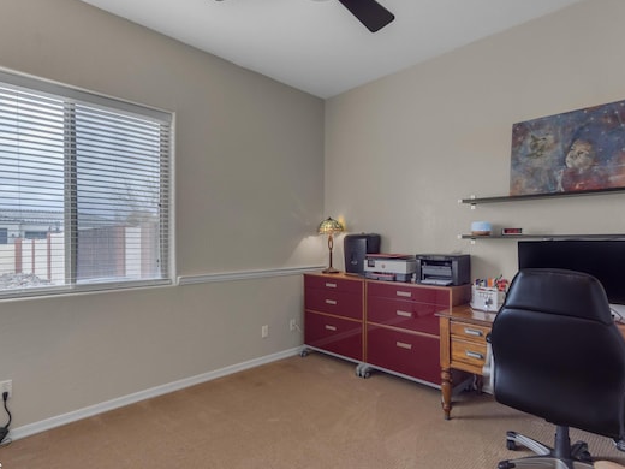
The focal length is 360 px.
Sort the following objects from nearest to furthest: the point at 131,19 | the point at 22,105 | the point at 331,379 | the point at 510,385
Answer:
the point at 510,385 → the point at 22,105 → the point at 131,19 → the point at 331,379

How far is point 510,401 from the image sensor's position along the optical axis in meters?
1.78

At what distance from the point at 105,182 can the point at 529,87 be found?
319 centimetres

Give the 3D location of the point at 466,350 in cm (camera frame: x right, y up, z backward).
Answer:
(99, -75, -235)

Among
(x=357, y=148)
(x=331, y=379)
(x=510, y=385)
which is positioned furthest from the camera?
(x=357, y=148)

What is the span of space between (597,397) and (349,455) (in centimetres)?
123

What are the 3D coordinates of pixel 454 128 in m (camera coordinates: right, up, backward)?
(1.21, 0.91, -3.12)

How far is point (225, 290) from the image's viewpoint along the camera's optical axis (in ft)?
10.4

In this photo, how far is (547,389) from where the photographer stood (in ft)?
5.44

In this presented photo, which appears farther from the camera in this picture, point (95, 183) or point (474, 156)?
point (474, 156)

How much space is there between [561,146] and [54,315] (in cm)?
357

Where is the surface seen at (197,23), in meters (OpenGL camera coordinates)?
(-0.85, 1.56, -2.64)

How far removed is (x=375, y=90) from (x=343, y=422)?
302 centimetres

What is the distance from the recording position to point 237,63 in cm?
326

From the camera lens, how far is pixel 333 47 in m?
3.01

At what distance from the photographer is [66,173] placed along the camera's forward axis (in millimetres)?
2360

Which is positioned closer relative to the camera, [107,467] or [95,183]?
[107,467]

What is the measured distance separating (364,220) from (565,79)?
1.95 meters

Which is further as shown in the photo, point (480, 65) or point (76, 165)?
point (480, 65)

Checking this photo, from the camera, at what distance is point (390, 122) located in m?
3.55

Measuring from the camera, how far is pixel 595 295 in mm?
1524

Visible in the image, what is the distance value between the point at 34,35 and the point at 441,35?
9.39 ft

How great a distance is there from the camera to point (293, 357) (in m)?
3.63
